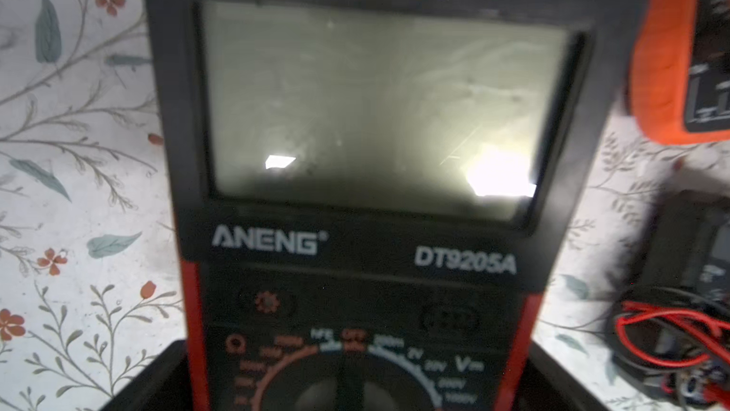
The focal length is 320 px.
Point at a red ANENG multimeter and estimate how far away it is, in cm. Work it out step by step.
Pixel: (363, 110)
Endpoints: (168, 172), (589, 172)
Size in pixels = 589 - 168 = 421 px
Actual size ≈ 7.7 cm
Distance = focal length · actual size / size in pixels = 320 · 7.7 / 421 = 5.9 cm
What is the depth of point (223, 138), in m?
0.058
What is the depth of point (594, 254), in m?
0.213
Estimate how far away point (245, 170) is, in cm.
6.0
